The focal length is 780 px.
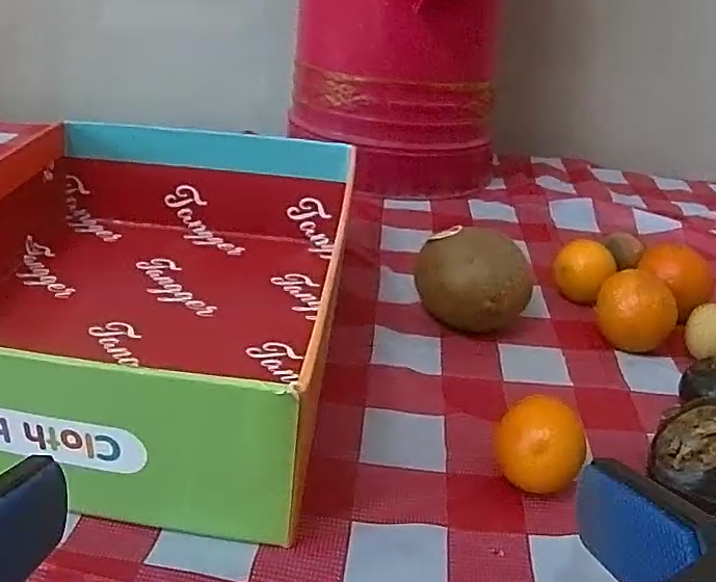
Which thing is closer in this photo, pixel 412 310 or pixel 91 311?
pixel 91 311

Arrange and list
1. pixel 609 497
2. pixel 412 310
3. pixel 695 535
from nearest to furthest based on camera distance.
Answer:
pixel 695 535
pixel 609 497
pixel 412 310

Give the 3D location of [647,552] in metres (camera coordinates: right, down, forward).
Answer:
(0.045, 0.040, 0.109)

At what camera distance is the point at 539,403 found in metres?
0.250

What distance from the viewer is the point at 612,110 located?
62.5 centimetres

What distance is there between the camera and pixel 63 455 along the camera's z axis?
207mm

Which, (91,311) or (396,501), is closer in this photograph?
(396,501)

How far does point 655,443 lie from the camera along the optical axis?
0.251m

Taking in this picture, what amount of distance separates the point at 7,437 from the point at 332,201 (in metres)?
0.242

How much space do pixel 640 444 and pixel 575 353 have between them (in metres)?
0.069

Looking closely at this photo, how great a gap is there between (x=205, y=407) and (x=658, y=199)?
0.459m

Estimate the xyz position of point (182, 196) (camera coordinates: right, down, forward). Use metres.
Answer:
(-0.096, -0.052, 0.418)

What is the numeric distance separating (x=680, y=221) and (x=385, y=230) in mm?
205

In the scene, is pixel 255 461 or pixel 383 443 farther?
pixel 383 443

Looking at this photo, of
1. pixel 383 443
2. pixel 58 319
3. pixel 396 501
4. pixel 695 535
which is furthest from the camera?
pixel 58 319

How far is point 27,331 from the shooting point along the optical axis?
1.017 ft

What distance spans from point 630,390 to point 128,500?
0.211 m

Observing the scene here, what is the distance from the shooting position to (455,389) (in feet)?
1.016

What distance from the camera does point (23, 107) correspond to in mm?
651

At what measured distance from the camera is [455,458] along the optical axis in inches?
10.51

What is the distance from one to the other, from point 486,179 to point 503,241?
0.204 m

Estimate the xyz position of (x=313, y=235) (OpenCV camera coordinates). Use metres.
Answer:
(-0.024, -0.030, 0.422)

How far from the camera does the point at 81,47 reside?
627mm
